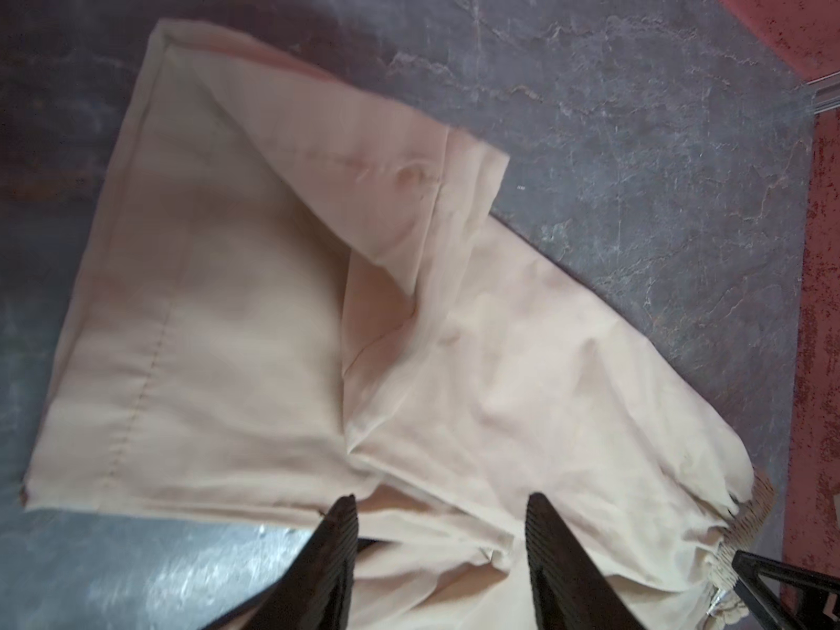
The forward offset of the beige cloth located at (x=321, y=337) from the gripper's fingertips along the tool axis is 8.9 centimeters.
For the fingers to line up with the beige cloth, the hand should shift 5.7 centimeters to the left.
